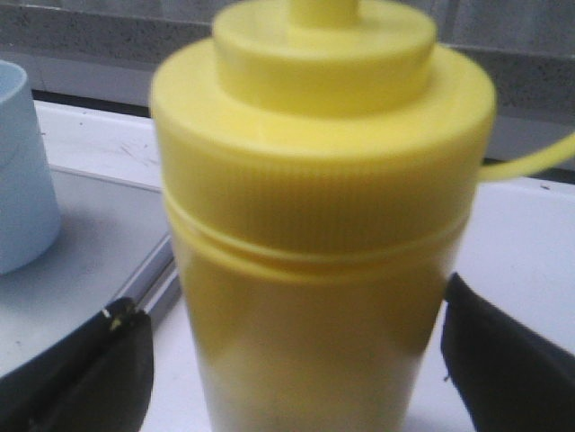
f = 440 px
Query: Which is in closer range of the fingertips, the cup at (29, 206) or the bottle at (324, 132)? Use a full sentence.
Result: Given the cup at (29, 206) and the bottle at (324, 132), the closer one to the gripper is the bottle.
